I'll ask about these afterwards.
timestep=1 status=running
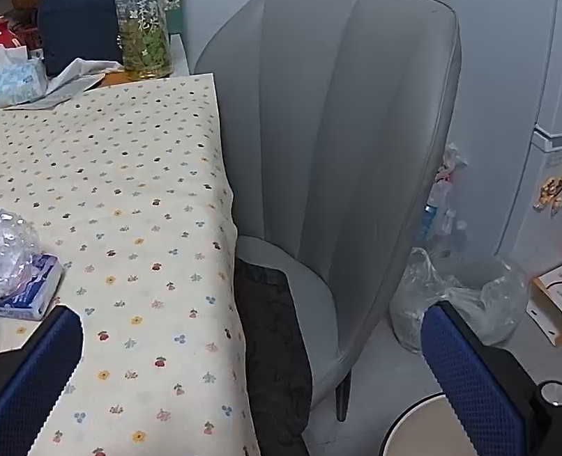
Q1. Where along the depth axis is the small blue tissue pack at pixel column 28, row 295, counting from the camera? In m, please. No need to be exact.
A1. 0.27 meters

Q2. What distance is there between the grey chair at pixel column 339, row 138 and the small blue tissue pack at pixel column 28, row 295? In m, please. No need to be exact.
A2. 0.47 meters

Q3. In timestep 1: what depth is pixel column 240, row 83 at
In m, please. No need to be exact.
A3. 0.69 meters

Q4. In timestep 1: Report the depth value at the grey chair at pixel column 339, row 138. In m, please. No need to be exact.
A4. 0.61 meters

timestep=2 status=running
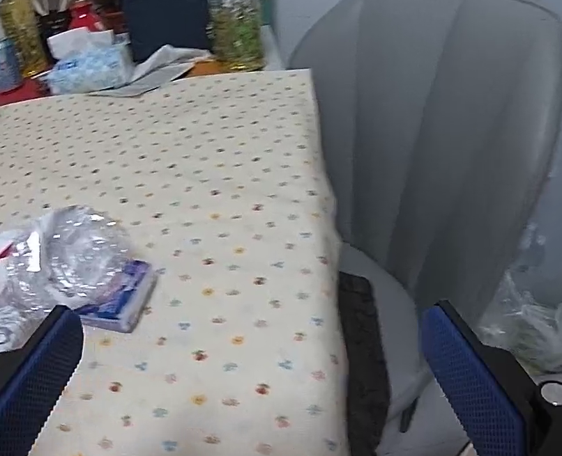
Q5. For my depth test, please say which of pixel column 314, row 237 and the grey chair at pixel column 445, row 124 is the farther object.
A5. the grey chair at pixel column 445, row 124

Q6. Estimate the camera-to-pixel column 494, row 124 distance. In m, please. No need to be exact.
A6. 0.46 meters

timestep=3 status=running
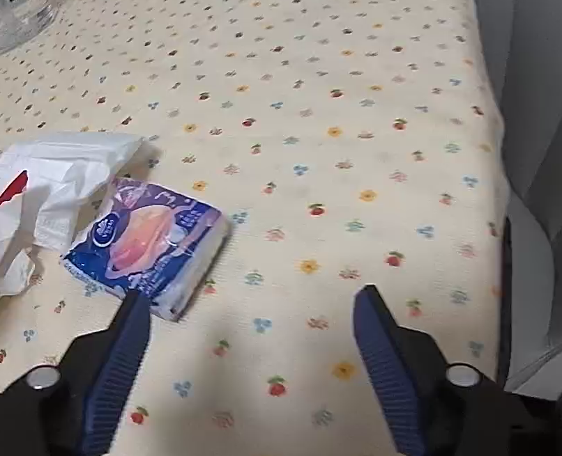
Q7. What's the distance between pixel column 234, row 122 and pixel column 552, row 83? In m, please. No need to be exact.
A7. 0.42 meters

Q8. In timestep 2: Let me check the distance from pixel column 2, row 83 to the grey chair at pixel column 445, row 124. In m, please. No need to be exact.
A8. 0.83 meters

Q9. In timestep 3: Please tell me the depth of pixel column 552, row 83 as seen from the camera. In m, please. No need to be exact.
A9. 0.43 meters

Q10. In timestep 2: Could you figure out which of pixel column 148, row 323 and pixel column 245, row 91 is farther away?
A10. pixel column 245, row 91

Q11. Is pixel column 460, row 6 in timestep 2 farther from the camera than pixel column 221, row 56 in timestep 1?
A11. nope

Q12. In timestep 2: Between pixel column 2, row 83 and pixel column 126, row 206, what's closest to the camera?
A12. pixel column 126, row 206

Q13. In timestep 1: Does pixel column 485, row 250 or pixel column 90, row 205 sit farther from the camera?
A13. pixel column 485, row 250

